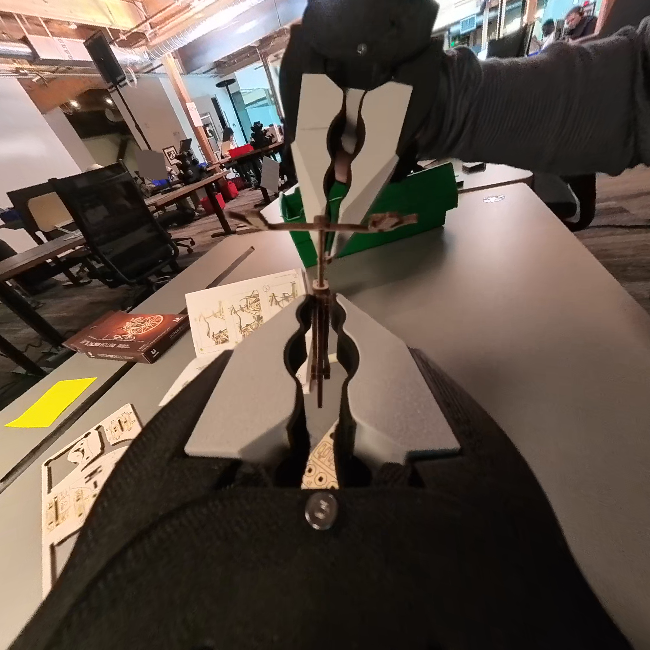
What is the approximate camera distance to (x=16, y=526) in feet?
0.781

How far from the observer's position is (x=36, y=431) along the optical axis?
1.099 ft

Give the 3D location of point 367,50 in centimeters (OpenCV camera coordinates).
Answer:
(2.3, -15.1, 15.0)

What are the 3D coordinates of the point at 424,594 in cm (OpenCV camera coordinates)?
(1.5, 4.0, 4.1)

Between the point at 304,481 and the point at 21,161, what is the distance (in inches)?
312.23

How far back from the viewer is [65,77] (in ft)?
16.384

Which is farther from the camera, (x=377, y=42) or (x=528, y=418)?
(x=528, y=418)

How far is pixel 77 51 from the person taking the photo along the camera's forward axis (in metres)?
4.415

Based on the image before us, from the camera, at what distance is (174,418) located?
0.071 metres

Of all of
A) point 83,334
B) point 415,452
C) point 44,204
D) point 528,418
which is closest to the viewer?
point 415,452

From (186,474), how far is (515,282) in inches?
14.68

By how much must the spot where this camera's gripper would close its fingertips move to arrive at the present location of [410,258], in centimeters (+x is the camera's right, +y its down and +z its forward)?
(13.5, -9.1, 27.9)

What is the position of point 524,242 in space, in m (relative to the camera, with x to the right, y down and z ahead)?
(0.278, -0.114, 0.380)

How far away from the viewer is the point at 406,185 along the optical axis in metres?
0.430

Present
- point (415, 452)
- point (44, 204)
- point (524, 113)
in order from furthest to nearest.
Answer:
point (44, 204), point (524, 113), point (415, 452)

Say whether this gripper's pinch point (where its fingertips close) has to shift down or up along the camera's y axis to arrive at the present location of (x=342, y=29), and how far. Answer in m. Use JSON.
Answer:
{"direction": "up", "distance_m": 0.149}

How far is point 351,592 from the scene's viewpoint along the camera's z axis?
41 mm

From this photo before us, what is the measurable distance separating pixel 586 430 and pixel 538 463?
0.043 meters

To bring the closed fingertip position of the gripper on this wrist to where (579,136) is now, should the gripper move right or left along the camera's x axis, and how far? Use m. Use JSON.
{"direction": "right", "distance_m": 0.221}

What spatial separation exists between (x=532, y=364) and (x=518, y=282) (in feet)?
0.430

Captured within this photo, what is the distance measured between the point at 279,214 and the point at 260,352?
85.8cm

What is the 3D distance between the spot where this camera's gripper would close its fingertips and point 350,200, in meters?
0.054

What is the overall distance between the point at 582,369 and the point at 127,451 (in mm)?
294

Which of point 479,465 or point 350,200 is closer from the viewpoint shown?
point 479,465

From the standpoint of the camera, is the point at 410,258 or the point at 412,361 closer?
the point at 412,361

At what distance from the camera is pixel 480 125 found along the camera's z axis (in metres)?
0.225

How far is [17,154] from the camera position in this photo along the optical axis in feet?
16.155
